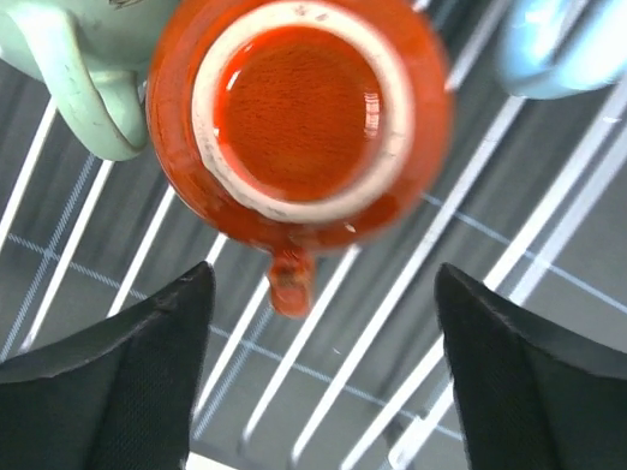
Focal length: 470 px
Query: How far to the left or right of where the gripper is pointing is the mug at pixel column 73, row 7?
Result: 6 cm to the left
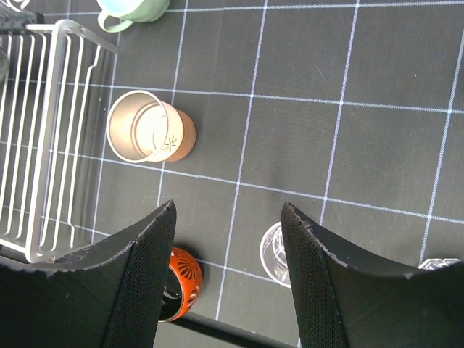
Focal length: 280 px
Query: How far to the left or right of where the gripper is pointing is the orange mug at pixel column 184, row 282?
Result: 5 cm to the left
